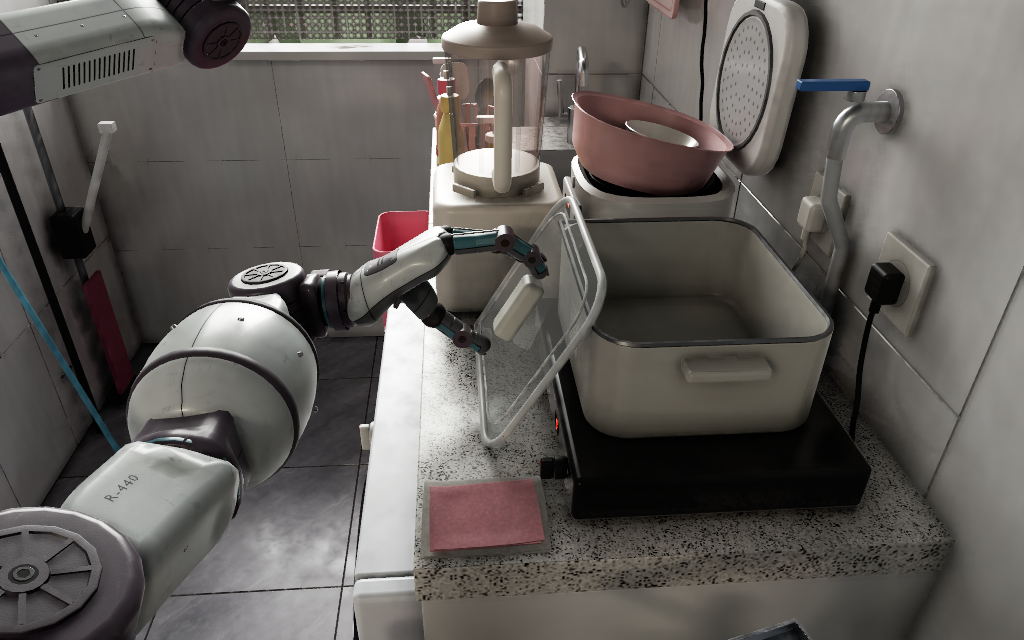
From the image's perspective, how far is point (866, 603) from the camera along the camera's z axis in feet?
2.464

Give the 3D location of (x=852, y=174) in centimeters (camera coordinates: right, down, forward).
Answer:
(40.5, -17.3, 87.3)

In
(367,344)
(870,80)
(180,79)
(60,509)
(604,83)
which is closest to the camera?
(60,509)

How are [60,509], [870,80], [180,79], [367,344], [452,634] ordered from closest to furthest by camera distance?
[60,509], [452,634], [870,80], [180,79], [367,344]

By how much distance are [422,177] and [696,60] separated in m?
1.134

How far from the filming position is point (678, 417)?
2.392 feet

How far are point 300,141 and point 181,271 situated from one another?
63.0 centimetres

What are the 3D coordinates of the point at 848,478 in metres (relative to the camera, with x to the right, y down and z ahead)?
(0.327, 0.154, 0.715)

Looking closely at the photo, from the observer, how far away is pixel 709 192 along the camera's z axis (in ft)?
3.755

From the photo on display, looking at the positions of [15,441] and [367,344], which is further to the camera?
[367,344]

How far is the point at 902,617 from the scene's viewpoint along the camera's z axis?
769 millimetres

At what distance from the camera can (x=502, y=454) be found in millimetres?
801

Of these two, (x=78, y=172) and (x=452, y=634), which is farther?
(x=78, y=172)

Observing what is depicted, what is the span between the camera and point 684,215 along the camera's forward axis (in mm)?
1027

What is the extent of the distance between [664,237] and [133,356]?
2199 mm

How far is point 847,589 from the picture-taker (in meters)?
0.736

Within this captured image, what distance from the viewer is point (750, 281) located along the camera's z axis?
0.912m

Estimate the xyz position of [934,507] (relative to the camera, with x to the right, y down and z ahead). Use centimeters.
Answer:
(42.5, 18.9, 73.9)

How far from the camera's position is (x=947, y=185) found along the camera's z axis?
27.77 inches

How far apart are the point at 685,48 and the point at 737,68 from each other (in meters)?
0.450

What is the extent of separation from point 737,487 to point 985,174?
36.0 cm

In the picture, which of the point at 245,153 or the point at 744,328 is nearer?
the point at 744,328

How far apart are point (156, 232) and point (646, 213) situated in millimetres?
1909
